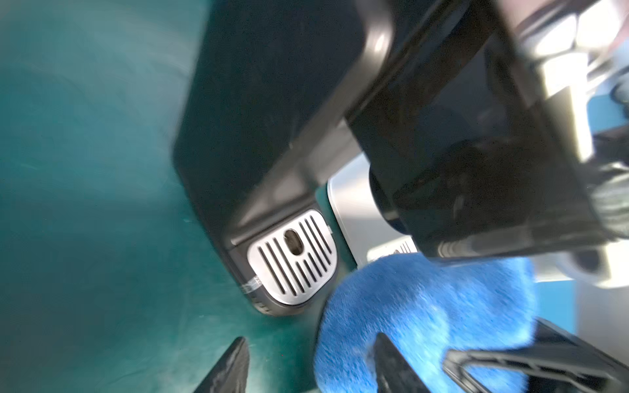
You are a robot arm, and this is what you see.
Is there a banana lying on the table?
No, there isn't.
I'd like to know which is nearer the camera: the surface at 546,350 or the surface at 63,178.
surface at 546,350
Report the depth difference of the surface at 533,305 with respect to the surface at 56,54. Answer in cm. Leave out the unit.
-4.4
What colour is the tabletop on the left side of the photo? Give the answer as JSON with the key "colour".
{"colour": "dark green"}
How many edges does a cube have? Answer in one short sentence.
A cube has 12 edges.
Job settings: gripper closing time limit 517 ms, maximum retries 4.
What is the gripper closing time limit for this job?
517 ms
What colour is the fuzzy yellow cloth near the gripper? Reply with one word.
Blue
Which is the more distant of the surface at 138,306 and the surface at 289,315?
surface at 289,315
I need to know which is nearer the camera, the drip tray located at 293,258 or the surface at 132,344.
surface at 132,344
